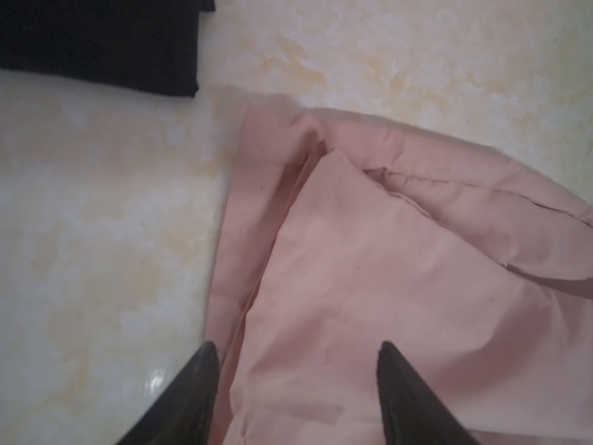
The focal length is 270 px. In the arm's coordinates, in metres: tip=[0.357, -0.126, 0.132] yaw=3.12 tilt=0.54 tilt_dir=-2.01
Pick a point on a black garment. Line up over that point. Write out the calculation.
Black garment: pixel (95, 21)
Going straight down, the gripper lands at: (259, 282)
Error right in the picture ≈ -0.101 m
Error up in the picture ≈ 0.157 m
Picture right, in the arm's axes = (cos(yaw), sin(yaw)) = (cos(3.12), sin(3.12)) = (-1.000, 0.022)
Picture up, in the arm's axes = (-sin(yaw), cos(yaw)) = (-0.022, -1.000)
Move = error right · picture right + error up · picture up = -0.101 · (-1.000, 0.022) + 0.157 · (-0.022, -1.000) = (0.098, -0.159) m
Goal = tip + move = (0.357, -0.126) + (0.098, -0.159) = (0.455, -0.285) m
Length of the move = √(0.098² + (-0.159)²) = 0.187 m
Already lined up (within 0.02 m)? 0.187 ≥ 0.02, so no
